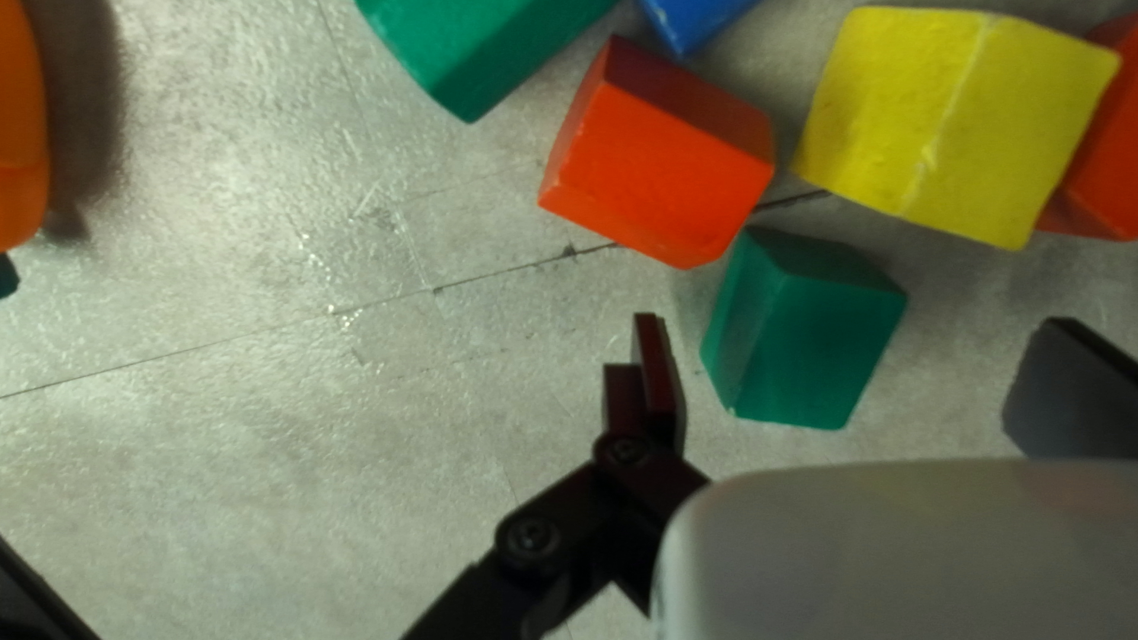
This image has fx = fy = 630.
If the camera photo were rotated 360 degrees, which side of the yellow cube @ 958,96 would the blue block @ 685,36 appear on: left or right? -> Left.
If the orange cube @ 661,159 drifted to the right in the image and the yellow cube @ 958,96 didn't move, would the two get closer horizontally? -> Yes.
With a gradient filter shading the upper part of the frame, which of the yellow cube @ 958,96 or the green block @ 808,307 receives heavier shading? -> The yellow cube.
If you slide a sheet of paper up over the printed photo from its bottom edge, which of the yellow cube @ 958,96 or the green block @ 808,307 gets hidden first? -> The green block.
